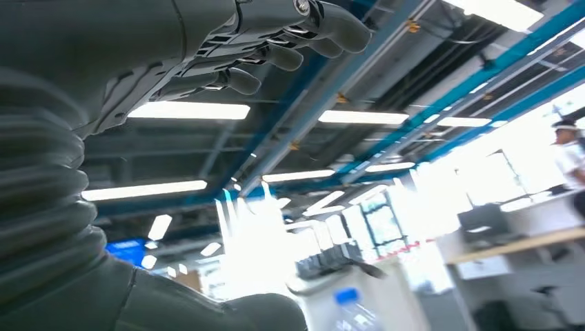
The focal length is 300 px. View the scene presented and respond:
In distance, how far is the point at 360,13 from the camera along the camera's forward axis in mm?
2366
